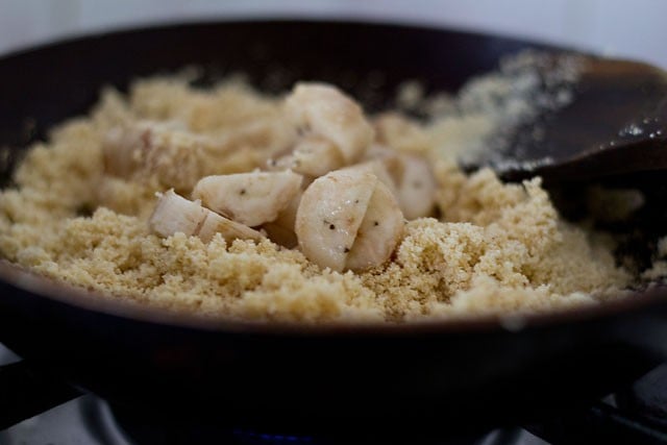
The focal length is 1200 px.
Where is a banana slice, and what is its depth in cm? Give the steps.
Pixel: (195, 220)
Edges: (153, 211), (263, 237)
Size in the image = sqrt((263 - 153)**2 + (237 - 211)**2) = 113 px
Actual size ~ 3.3 cm
Depth = focal length * actual size / size in the image = 1200 * 3.3 / 113 = 35.0 cm
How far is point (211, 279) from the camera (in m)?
0.334
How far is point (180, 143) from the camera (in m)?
0.402
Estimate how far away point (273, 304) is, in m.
0.306
